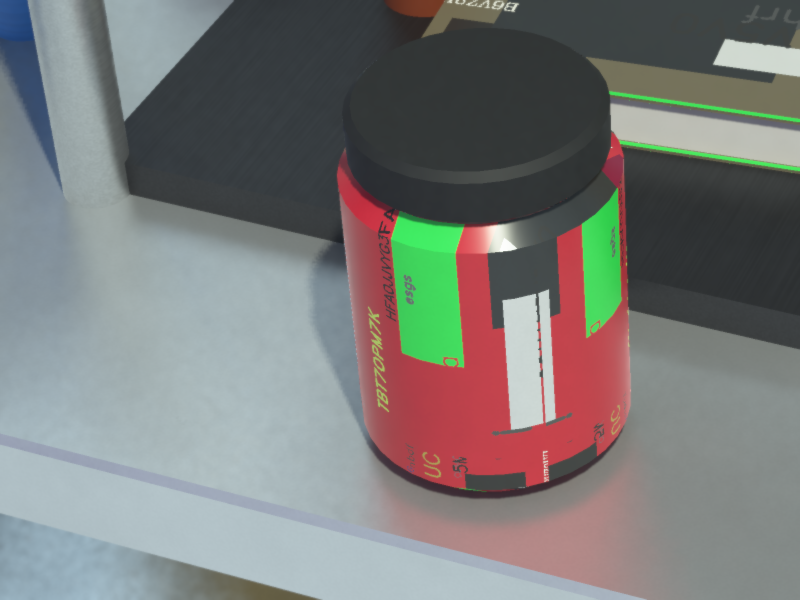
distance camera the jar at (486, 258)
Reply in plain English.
Looking through the camera, the jar at (486, 258) is about 64.9cm away.

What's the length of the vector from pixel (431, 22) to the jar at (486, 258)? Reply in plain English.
Measured in 3D, the distance from pixel (431, 22) to the jar at (486, 258) is 18.5cm.

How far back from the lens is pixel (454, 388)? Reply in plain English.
In this image, the depth of pixel (454, 388) is roughly 67.6cm.

